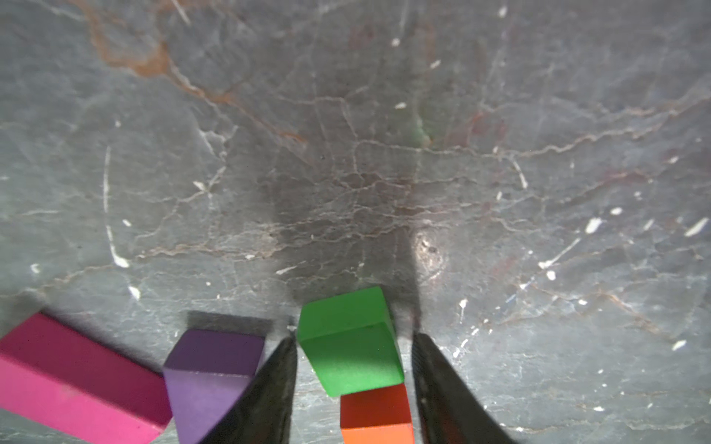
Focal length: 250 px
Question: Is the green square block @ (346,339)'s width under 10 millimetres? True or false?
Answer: False.

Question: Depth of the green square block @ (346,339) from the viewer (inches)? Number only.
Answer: 3.0

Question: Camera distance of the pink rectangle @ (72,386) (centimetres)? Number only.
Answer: 8.4

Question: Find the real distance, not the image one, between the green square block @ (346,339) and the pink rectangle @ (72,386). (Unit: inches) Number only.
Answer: 3.7

